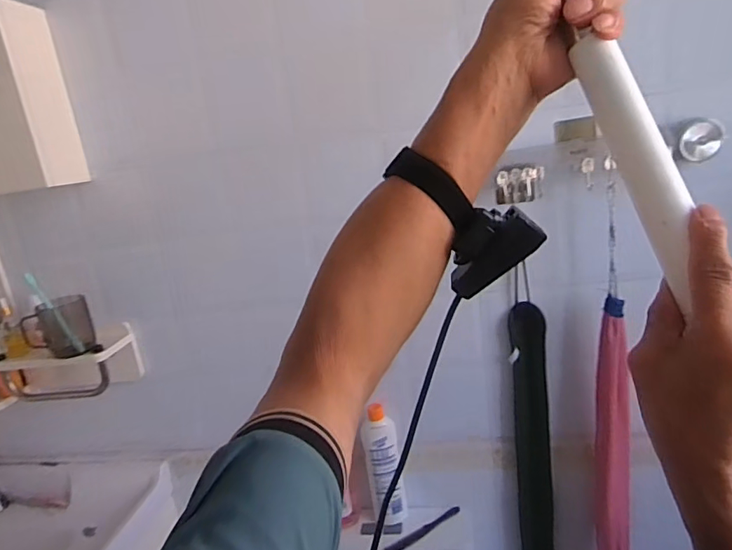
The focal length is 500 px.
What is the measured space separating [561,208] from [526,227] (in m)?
0.55

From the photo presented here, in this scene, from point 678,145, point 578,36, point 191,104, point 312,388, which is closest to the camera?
point 312,388

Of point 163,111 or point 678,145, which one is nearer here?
point 678,145

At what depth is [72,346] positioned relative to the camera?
0.91m

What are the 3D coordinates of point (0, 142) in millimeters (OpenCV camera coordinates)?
(-601, -217, 828)

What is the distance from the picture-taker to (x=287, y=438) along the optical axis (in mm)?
263

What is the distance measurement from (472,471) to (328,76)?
797mm

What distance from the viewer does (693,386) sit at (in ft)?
0.90

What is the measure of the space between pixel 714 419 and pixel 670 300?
76 mm

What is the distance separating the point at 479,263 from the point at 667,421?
0.14 metres

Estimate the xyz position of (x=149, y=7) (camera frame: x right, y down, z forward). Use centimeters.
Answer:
(-35.9, -44.4, 83.7)

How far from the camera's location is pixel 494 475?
3.293ft

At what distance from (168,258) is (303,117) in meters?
0.39

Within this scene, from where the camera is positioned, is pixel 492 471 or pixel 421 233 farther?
pixel 492 471

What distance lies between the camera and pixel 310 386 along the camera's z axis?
1.007 feet

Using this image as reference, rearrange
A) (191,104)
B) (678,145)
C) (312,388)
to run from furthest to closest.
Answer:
(191,104), (678,145), (312,388)

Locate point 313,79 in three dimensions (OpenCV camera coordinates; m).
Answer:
(-0.086, -0.323, 0.834)

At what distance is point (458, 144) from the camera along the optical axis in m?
0.34

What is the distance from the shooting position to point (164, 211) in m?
0.96

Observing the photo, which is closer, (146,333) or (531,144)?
(531,144)

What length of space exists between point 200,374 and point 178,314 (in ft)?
0.44

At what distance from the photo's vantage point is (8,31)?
0.79 metres

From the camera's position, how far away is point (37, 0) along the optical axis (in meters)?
0.85
